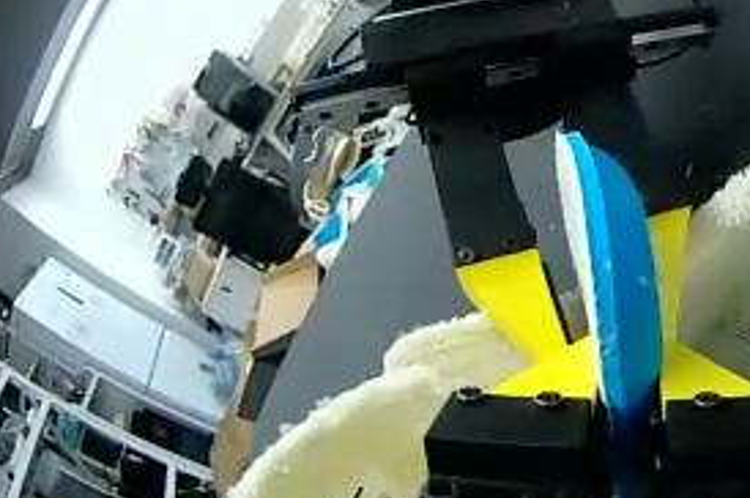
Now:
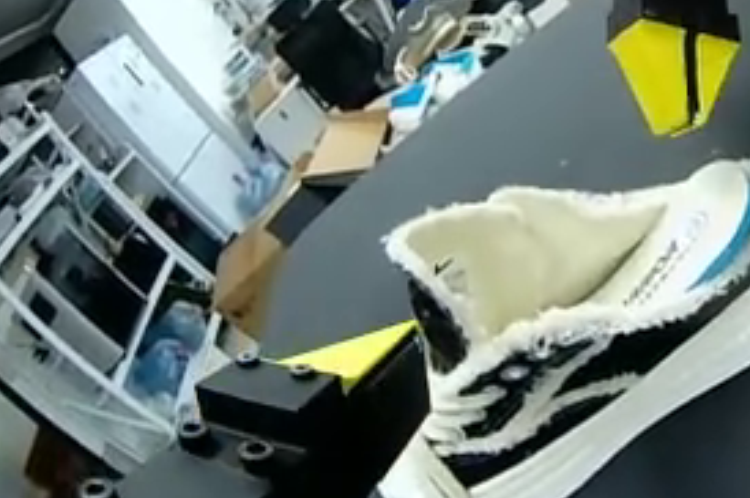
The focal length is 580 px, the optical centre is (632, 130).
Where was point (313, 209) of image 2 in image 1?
[276, 379]
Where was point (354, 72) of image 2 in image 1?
[276, 223]
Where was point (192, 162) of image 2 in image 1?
[157, 365]
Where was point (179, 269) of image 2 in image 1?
[183, 476]
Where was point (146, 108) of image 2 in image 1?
[93, 325]
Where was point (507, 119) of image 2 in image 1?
[416, 222]
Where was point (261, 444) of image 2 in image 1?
on the gripper
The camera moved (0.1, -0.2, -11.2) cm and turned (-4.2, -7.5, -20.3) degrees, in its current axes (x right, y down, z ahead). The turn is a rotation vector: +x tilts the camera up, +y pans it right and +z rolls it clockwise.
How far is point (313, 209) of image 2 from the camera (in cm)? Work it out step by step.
In image 1: (276, 379)
Lens distortion: too large to triangulate
Depth by eye ≈ 134.0 cm
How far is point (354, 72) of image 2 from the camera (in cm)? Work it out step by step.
In image 1: (276, 223)
Lens distortion: too large to triangulate
Depth by eye ≈ 345.5 cm
